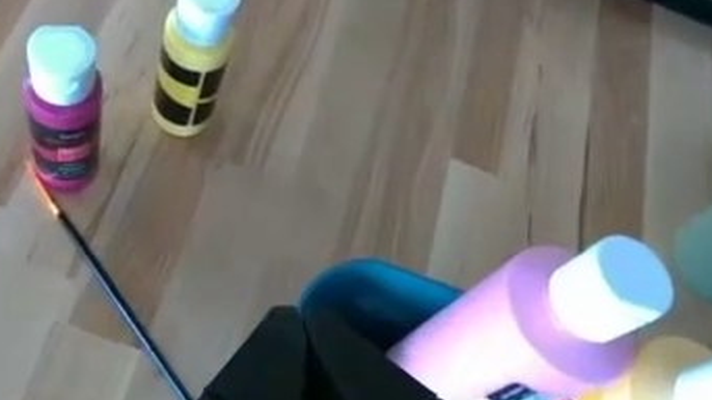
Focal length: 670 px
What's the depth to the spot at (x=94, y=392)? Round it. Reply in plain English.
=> 29 cm, roughly.
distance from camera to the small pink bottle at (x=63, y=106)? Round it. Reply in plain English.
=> Estimated at 27 cm.
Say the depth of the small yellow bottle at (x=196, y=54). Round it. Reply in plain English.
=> 31 cm from the camera.
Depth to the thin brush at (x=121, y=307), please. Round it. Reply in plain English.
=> Depth: 31 cm.
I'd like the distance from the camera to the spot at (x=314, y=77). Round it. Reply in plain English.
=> 42 cm from the camera.
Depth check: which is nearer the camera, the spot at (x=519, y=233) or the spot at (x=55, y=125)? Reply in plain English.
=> The spot at (x=55, y=125) is closer to the camera.
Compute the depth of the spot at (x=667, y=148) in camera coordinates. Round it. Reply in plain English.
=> Depth: 49 cm.
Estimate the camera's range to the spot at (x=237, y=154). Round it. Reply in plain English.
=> I'd say 38 cm.
